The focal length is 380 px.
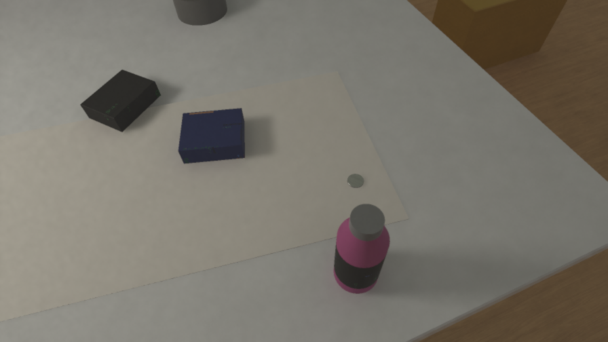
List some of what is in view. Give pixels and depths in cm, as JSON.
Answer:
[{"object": "coin", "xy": [355, 180], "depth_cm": 49.6}, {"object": "box", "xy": [121, 100], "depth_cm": 55.8}, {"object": "bottle", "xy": [361, 249], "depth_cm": 33.8}]

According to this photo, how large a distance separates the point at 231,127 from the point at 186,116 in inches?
2.69

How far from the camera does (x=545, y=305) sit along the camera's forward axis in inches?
48.53

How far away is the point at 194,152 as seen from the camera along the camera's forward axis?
504 millimetres

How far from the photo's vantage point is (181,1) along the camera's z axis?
2.247 ft

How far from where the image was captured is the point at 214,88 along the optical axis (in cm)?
61.3

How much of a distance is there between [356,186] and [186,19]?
1.558 feet

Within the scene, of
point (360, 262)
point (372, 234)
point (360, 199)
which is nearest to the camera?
point (372, 234)

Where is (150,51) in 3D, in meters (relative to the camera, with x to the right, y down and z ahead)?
(-0.272, -0.212, 0.676)

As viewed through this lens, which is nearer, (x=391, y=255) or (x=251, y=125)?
(x=391, y=255)

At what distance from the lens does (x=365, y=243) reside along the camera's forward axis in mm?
335

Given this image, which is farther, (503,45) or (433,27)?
(503,45)

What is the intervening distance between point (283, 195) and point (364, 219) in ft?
0.578

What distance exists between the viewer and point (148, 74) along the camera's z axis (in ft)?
2.092

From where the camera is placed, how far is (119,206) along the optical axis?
0.484m

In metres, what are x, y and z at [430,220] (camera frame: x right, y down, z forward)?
(0.153, 0.060, 0.461)

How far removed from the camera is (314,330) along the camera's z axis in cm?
39.0

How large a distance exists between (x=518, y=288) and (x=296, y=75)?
0.430 meters
